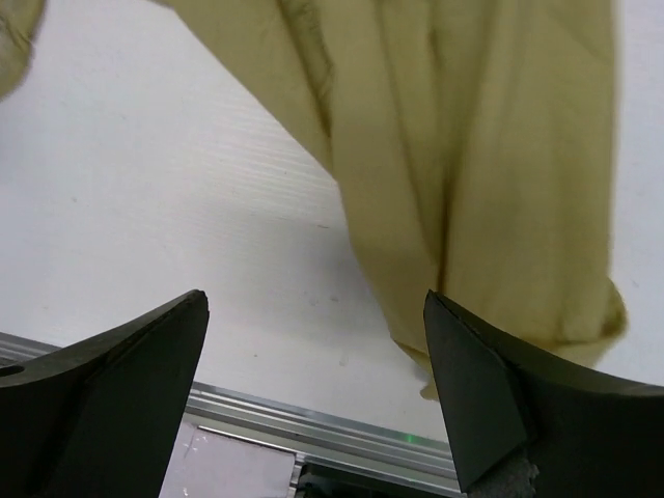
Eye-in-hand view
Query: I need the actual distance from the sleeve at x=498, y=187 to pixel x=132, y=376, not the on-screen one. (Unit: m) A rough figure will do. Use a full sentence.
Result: The real-world distance between the sleeve at x=498, y=187 and pixel x=132, y=376 is approximately 0.20 m.
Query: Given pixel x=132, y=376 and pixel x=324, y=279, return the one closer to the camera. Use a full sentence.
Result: Of pixel x=132, y=376 and pixel x=324, y=279, the shallower in depth is pixel x=132, y=376.
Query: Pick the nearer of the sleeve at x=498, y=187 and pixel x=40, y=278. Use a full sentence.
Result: Comparing how far the sleeve at x=498, y=187 and pixel x=40, y=278 are from the camera, the nearer is the sleeve at x=498, y=187.
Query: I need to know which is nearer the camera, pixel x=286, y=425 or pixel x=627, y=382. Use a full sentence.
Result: Between pixel x=286, y=425 and pixel x=627, y=382, the one that comes first in depth is pixel x=627, y=382.
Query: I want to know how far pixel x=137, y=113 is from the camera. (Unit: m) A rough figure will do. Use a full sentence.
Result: The scene depth at pixel x=137, y=113 is 0.24 m.
